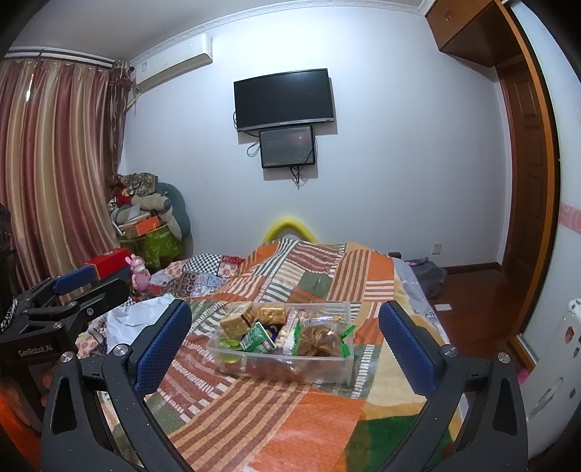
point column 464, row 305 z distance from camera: 47.6 in
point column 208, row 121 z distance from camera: 63.1 in
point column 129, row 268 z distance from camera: 42.8 in
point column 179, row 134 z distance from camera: 65.8 in
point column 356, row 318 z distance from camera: 22.7 in
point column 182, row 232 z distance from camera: 70.0 in
